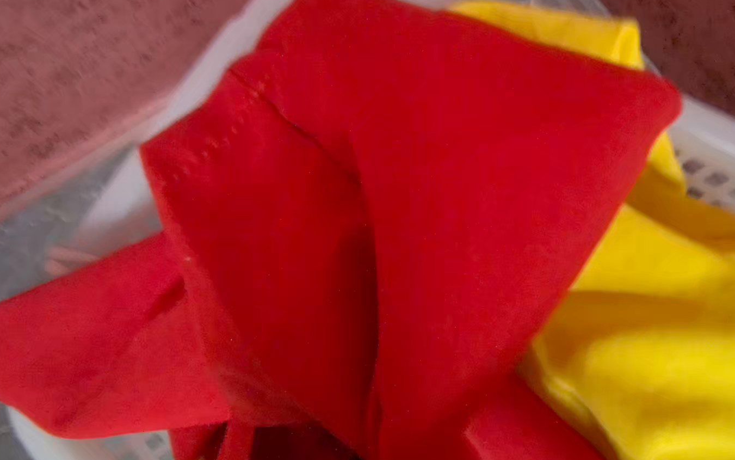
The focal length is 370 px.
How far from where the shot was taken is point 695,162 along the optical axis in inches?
5.99

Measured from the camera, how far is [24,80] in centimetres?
26.5

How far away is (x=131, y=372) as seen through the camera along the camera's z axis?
0.144 m

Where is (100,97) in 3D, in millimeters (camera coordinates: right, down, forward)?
(-218, -103, 306)

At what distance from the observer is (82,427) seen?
0.480 ft

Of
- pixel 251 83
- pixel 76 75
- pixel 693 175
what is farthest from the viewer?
pixel 76 75

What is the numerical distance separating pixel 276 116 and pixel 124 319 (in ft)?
0.319

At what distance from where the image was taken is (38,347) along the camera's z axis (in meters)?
0.152

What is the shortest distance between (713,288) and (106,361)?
8.23 inches

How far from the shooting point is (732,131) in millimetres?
138

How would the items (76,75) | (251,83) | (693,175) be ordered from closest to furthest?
(251,83) < (693,175) < (76,75)

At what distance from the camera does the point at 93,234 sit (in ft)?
0.613

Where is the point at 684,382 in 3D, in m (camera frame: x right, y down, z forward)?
(0.087, 0.039, 0.099)

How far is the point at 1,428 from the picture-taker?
0.976 ft

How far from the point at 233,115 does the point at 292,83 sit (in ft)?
0.075

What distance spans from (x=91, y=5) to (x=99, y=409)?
0.237m

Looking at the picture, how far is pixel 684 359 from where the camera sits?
0.323ft

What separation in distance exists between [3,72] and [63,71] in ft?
0.104

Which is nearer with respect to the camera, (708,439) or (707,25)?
(708,439)

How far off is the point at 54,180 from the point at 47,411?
0.258 m

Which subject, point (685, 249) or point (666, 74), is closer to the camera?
point (685, 249)

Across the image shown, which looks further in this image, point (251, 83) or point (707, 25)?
point (707, 25)

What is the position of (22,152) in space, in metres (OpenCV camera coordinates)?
(-0.289, -0.062, 0.319)
